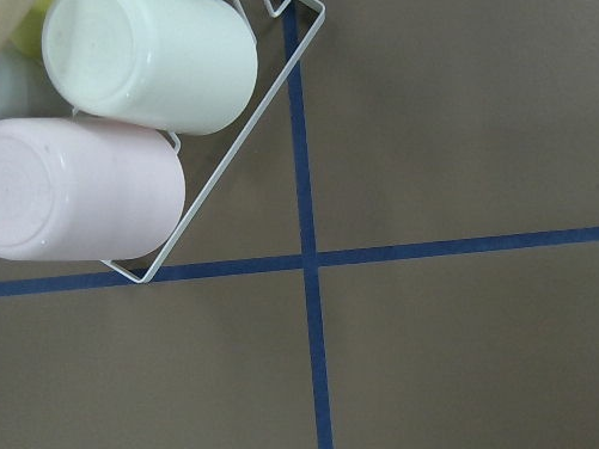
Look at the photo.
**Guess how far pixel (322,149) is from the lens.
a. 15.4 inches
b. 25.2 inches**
a

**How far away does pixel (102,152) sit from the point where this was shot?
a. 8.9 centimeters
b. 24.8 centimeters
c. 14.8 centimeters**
b

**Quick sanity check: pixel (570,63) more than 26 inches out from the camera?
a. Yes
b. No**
b

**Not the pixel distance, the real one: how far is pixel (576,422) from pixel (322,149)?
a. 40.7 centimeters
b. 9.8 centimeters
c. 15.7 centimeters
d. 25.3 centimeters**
d

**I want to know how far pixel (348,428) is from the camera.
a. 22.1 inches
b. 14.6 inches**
b

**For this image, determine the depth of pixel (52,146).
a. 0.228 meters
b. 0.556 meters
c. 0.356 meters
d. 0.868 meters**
a

